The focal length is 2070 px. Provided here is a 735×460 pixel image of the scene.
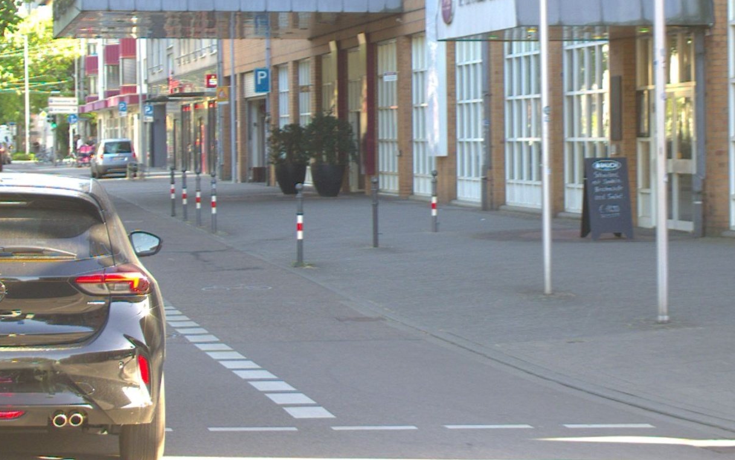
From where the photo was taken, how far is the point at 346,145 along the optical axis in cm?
5130

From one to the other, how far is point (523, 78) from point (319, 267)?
1554 centimetres

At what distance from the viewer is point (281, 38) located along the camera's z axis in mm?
68864

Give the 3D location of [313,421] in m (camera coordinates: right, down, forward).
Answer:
(-0.31, 1.11, 12.06)

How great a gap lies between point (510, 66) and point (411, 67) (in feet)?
33.9

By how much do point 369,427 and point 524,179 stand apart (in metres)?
28.4

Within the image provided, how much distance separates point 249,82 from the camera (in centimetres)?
7826

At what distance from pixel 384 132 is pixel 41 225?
1651 inches

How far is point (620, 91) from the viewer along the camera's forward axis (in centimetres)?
3427

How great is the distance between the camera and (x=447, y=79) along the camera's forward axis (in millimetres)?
46528

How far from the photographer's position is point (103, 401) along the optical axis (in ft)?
30.6

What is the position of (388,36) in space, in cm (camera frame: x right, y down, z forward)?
(51, -478, 5139)

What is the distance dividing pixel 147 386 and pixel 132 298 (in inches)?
16.3

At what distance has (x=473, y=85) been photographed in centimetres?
4365

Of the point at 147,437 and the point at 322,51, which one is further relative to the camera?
the point at 322,51

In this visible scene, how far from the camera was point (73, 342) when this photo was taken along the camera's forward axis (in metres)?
9.25

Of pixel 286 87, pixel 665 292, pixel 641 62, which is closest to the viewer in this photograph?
pixel 665 292

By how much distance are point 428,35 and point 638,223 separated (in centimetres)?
1923

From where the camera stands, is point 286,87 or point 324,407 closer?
point 324,407

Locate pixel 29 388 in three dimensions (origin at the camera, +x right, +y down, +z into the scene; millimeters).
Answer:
(-1511, 702, 9227)

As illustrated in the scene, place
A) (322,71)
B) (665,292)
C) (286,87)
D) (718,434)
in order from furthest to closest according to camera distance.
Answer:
1. (286,87)
2. (322,71)
3. (665,292)
4. (718,434)

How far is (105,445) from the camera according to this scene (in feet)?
31.9

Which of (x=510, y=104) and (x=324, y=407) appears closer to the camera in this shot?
(x=324, y=407)
